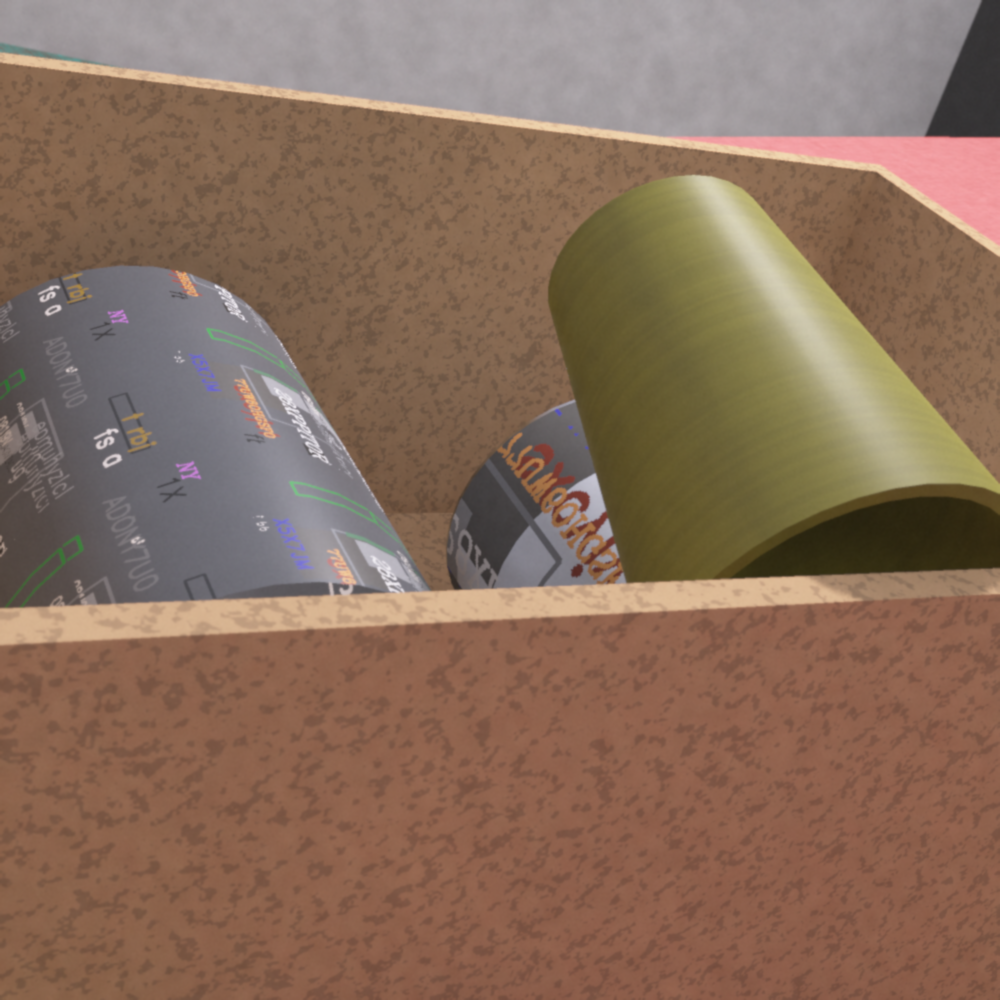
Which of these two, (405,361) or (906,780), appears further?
(405,361)

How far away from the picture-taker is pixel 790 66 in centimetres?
301.6

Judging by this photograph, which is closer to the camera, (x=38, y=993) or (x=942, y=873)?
(x=38, y=993)

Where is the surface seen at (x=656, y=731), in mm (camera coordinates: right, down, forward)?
(23, 34, 221)

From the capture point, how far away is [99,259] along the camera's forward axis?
0.354 meters

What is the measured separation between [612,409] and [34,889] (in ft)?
0.426

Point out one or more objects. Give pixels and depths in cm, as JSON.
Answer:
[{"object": "cup", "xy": [750, 404], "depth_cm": 24.7}]

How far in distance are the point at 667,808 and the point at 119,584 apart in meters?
0.095

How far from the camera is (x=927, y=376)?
418 mm

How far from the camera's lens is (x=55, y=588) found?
0.253m

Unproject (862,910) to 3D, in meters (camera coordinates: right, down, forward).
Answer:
(0.066, 0.075, 0.275)

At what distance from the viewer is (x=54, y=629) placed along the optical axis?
0.169m

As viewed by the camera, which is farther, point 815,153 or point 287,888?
point 815,153

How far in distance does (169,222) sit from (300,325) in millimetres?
45

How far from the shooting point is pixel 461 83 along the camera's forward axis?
2922 mm

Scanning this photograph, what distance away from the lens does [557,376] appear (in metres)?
0.430

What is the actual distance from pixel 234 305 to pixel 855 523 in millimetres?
142

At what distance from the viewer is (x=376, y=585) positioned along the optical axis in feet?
0.830
